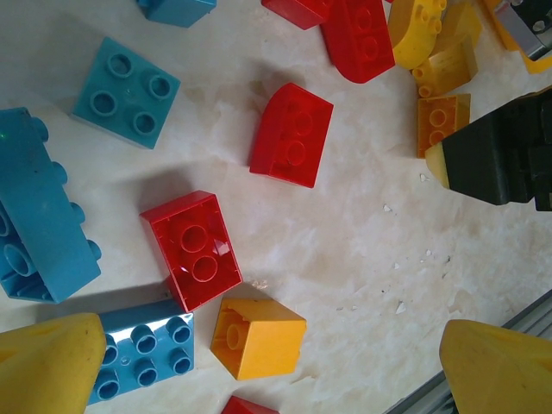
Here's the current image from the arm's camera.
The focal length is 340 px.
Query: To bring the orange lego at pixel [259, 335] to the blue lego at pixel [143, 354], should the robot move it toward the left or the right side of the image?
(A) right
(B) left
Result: (B) left
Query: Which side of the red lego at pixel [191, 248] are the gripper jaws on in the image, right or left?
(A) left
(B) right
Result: (B) right
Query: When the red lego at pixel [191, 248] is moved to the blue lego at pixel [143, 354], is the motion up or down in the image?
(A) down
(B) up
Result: (A) down
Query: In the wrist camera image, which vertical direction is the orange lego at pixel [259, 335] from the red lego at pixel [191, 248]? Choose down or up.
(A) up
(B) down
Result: (B) down
